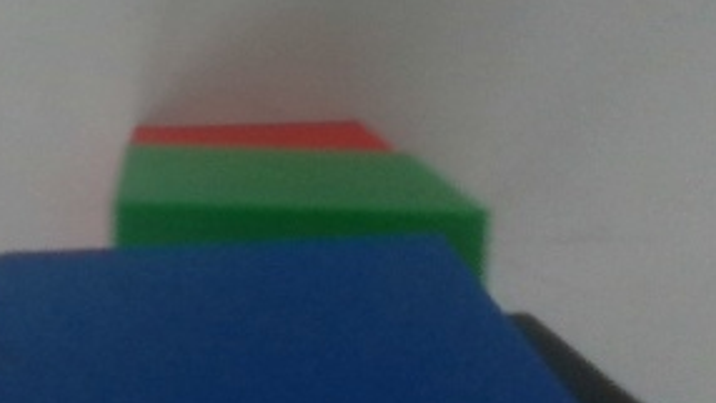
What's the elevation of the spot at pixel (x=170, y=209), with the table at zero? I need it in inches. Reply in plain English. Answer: The spot at pixel (x=170, y=209) is 2.7 inches above the table.
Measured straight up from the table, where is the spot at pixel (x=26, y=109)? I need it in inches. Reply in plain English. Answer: Relative to the table, the height of the spot at pixel (x=26, y=109) is 0.0 inches.
